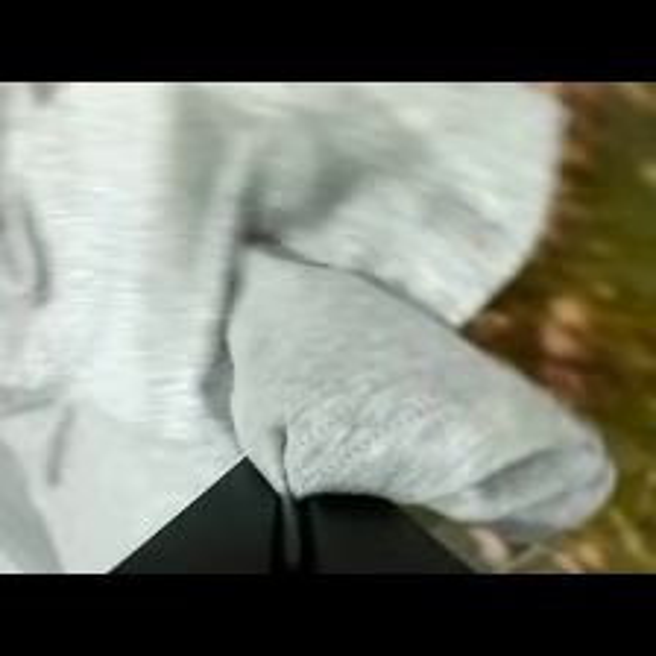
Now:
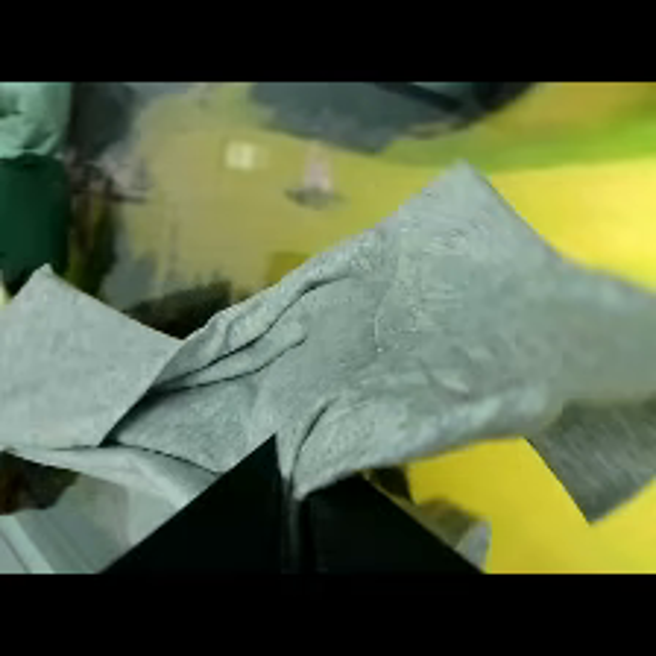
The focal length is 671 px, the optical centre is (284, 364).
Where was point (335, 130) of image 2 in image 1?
out of view
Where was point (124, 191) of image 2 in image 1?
out of view
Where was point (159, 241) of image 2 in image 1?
out of view
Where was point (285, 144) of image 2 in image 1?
out of view
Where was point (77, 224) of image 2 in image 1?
out of view
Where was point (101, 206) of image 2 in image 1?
out of view
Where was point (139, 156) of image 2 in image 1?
out of view
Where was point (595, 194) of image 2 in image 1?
out of view
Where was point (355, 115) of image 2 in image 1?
out of view
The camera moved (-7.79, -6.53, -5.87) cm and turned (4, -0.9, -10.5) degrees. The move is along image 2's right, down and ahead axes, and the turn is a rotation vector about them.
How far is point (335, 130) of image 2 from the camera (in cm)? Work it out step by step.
In image 1: out of view, so can't triangulate
Depth ≈ 42.2 cm
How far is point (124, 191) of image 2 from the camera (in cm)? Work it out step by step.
In image 1: out of view, so can't triangulate
Depth ≈ 65.3 cm
